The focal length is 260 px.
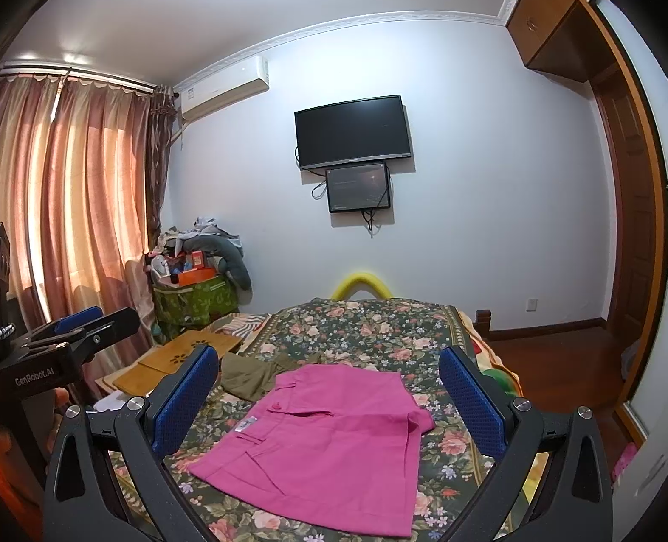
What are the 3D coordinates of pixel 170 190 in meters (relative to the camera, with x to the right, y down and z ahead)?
(-1.554, -0.781, 2.084)

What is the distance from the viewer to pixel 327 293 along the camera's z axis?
1.893m

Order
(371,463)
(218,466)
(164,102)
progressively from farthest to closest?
(164,102), (371,463), (218,466)

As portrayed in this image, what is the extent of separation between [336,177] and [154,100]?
77.41 inches

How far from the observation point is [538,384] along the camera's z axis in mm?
1087

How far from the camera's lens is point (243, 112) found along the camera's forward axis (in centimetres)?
175.3

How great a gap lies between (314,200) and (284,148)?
0.464m

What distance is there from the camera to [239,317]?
136.1 centimetres

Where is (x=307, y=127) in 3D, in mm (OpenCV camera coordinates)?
(-177, -979, 1600)

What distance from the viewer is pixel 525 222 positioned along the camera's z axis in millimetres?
1432

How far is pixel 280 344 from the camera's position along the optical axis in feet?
2.938

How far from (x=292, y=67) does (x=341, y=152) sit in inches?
35.01

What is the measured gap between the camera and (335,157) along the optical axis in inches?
63.03

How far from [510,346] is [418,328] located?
4.219 ft

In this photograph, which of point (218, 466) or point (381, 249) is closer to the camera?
point (218, 466)

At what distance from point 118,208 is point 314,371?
6.559 ft

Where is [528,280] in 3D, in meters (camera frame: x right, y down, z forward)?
(1.394, 0.063, 1.505)

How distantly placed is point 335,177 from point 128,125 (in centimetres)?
191.0

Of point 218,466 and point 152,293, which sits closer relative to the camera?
point 218,466

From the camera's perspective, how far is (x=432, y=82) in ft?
4.521

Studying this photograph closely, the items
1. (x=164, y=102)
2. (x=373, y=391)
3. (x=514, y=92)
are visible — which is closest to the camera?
(x=373, y=391)

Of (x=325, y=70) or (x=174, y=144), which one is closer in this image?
(x=325, y=70)

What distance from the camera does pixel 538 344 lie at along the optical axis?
1.452 meters
